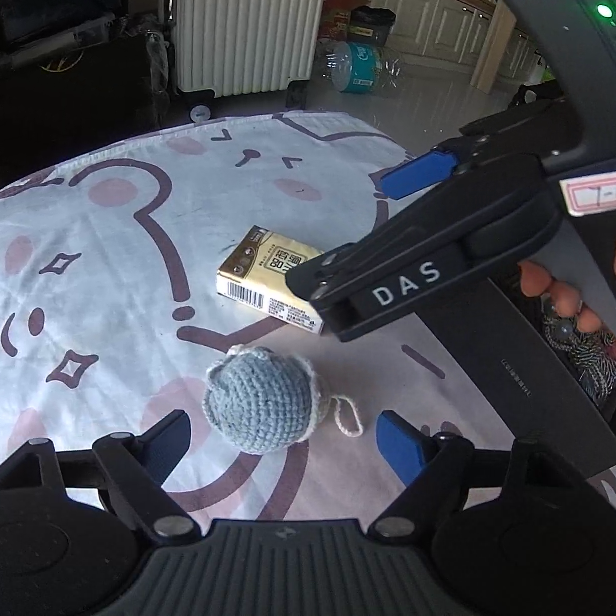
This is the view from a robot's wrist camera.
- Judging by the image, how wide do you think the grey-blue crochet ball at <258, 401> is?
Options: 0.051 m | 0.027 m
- 0.051 m
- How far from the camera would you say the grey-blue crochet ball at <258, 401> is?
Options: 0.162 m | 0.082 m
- 0.162 m
